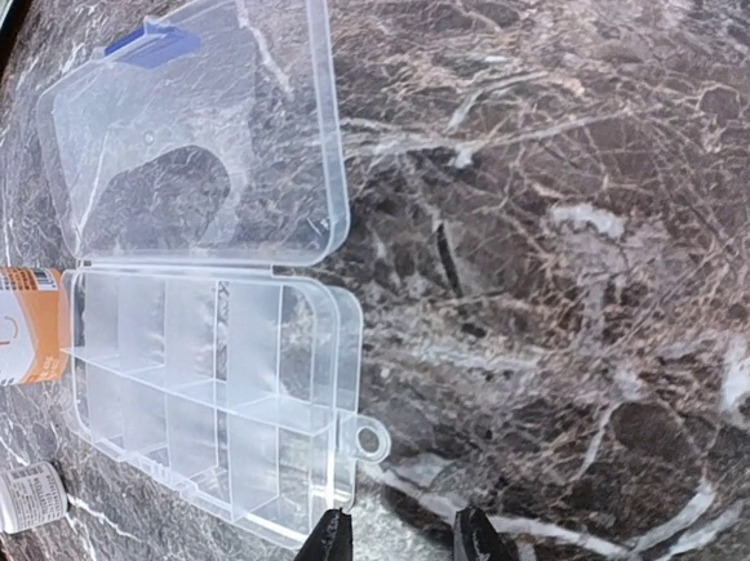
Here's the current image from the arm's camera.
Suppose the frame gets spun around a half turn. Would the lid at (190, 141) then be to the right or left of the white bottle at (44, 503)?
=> Left
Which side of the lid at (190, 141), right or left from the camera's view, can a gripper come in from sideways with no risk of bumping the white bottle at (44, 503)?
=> Right
